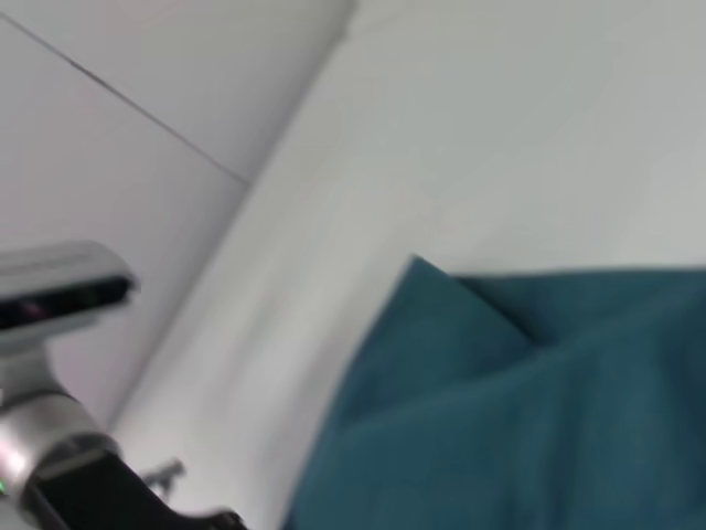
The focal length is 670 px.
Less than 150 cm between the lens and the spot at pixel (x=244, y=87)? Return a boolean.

True

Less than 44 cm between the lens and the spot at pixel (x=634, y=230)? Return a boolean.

True

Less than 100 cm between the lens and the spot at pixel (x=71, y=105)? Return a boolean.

True

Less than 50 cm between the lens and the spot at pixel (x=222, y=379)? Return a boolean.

False

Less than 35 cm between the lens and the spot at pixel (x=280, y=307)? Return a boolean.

False

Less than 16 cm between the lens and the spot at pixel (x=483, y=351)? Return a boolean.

False

